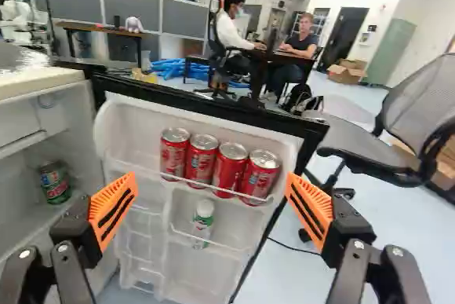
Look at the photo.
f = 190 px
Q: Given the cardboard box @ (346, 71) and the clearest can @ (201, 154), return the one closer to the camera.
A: I'd say the clearest can.
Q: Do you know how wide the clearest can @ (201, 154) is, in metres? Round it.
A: Something like 0.05 metres.
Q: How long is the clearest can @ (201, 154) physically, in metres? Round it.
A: I'd say 0.09 metres.
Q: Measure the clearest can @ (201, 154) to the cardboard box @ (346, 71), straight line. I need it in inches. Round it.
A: Approximately 267 inches.
